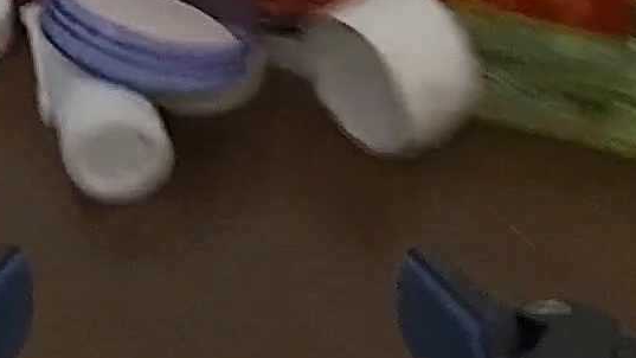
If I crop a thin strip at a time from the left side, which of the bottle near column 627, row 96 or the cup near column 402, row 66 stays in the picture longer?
The bottle.
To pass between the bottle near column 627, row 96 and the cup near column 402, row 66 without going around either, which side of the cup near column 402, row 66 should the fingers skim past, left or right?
Right.
